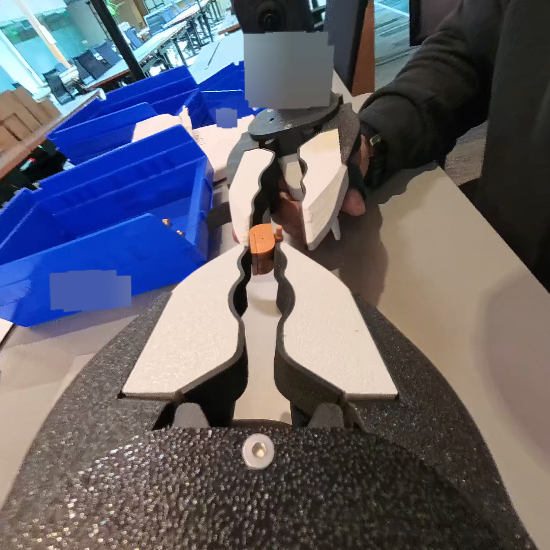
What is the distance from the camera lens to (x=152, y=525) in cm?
4.0

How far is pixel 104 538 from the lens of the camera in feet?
0.128

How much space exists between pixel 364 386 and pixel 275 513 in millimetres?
34

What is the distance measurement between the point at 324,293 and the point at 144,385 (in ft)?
0.203

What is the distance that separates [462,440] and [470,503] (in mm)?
11

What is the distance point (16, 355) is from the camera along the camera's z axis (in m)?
0.314

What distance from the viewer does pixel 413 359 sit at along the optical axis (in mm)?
74

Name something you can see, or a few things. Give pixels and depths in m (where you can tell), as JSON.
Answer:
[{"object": "blue bins", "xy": [100, 228]}, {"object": "grey table", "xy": [425, 262], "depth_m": 0.240}]

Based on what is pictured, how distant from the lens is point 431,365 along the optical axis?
0.238ft

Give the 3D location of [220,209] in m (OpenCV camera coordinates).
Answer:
(-0.069, -0.082, 0.325)

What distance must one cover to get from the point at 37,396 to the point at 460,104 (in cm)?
55.0

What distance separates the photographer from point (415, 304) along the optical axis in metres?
0.219

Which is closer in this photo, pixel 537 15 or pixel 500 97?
pixel 537 15

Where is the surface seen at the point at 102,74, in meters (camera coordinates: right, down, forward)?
(-2.572, -2.986, 3.761)

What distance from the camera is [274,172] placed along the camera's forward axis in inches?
7.46

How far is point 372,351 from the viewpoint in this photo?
7.5 cm

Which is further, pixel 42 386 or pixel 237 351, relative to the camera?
pixel 42 386
